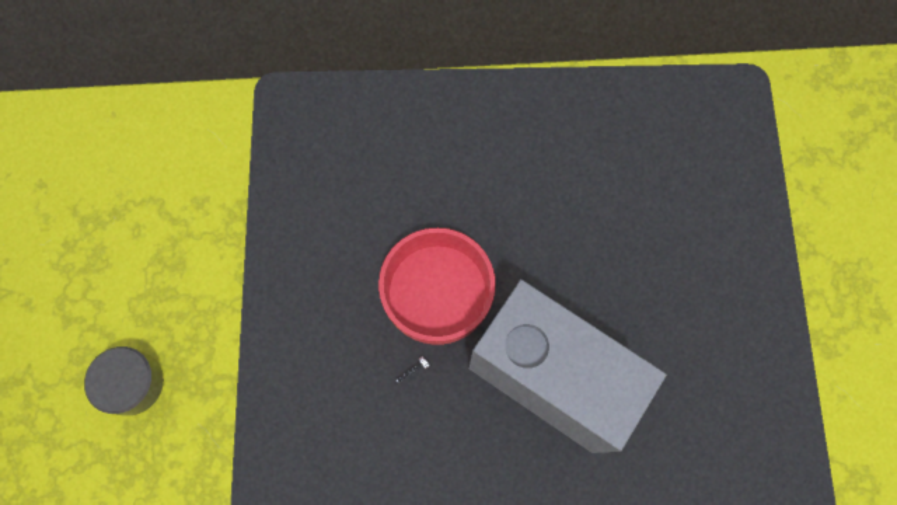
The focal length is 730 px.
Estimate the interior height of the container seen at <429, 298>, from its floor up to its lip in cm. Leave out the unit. 2.3
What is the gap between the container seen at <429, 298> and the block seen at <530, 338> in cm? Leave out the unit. 0.8
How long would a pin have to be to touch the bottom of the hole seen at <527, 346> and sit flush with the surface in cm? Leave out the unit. 0.8
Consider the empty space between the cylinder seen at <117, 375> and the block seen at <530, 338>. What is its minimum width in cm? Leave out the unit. 17.9
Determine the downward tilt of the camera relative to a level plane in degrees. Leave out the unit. 74
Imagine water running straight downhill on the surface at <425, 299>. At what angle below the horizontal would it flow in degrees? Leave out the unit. 0
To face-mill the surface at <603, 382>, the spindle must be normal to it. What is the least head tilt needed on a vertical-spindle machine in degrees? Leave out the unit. 0
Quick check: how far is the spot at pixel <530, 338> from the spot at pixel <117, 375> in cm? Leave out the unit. 23.2
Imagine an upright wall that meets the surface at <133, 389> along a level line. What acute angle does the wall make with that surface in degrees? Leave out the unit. 90
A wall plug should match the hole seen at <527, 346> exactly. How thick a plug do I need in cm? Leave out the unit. 2.2
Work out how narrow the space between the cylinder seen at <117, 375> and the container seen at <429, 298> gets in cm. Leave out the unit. 13.5
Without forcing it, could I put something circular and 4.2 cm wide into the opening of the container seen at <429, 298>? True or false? true
